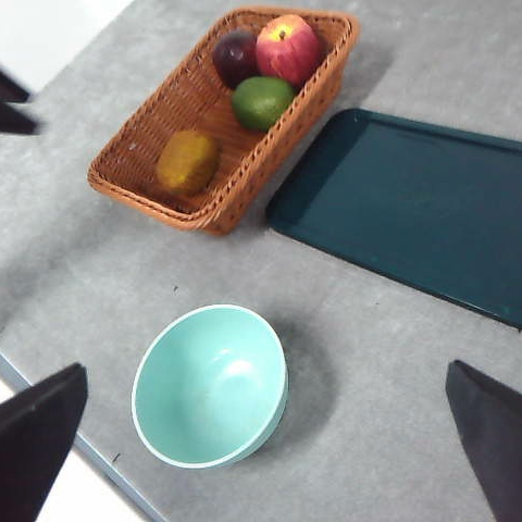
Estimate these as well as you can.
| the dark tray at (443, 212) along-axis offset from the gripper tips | 31 cm |
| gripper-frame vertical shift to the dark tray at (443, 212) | down 4 cm |
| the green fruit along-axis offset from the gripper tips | 42 cm |
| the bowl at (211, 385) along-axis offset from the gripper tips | 24 cm |
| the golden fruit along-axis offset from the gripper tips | 39 cm |
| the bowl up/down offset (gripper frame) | down 17 cm |
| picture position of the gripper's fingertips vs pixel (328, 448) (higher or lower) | higher |
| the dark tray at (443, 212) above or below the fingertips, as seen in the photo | above |
